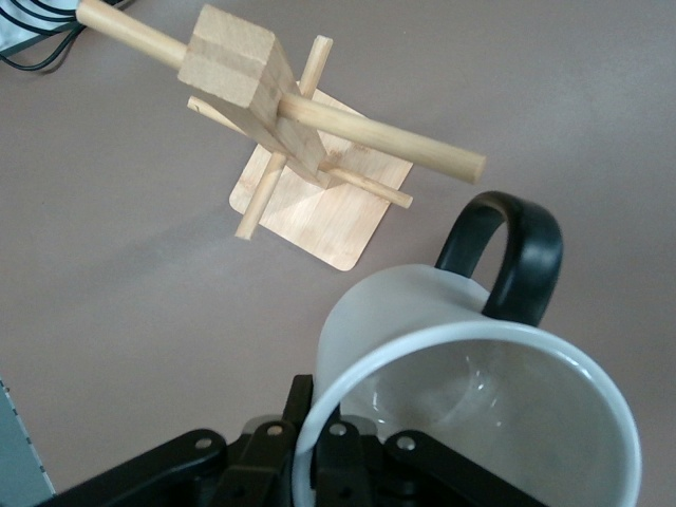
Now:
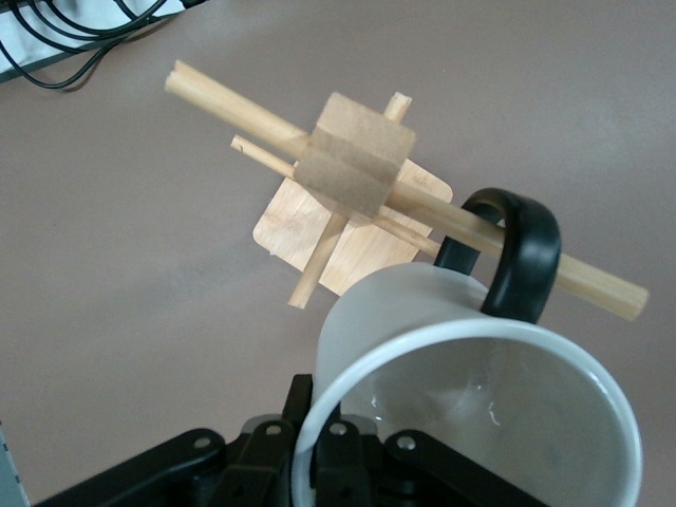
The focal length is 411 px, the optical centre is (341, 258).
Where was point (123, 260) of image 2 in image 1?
[109, 232]
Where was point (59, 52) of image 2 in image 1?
[35, 35]
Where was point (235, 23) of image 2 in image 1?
out of view
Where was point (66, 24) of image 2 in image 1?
[39, 7]
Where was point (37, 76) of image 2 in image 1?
[15, 59]
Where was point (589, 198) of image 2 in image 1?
[550, 149]
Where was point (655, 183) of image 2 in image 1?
[614, 131]
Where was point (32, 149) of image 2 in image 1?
[16, 131]
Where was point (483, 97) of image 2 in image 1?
[443, 56]
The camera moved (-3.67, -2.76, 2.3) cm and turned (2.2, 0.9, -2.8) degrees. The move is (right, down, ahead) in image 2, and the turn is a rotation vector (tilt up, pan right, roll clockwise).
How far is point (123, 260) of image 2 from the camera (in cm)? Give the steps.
In image 1: (109, 232)
Lens distortion: small
Without the rotation = (109, 232) rotated by (-2.2, -0.9, 2.8) degrees = (102, 236)
Parallax in y = 236 - 260 = -24 px
Pixels from centre = 236 - 258 = -22 px
Depth = (focal length * move down - pixels from centre * move ahead) / parallax = (411 * (-2.76) - (-22) * 2.3) / (-24) = (-1134.36 - (-50.6)) / (-24) = -1083.76 / (-24) = 45.2 cm
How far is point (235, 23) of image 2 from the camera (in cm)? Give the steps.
In image 1: out of view, so can't triangulate
Estimated depth ≈ 44.3 cm
